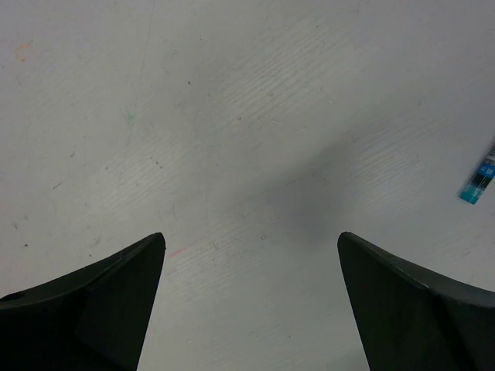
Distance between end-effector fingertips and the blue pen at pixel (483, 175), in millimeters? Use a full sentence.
Measured at the fingertips, my distance to the blue pen at pixel (483, 175) is 159 millimeters.
